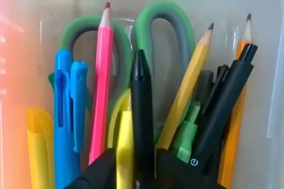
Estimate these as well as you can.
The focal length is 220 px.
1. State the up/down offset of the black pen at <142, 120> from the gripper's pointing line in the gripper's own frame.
up by 2.3 centimetres
